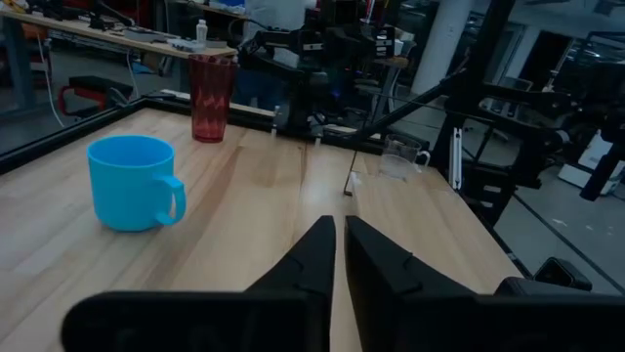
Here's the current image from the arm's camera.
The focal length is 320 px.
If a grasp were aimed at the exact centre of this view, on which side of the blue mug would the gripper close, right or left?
right

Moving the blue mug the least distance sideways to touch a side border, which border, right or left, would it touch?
left

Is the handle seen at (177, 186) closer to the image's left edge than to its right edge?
yes

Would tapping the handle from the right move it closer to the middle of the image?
no

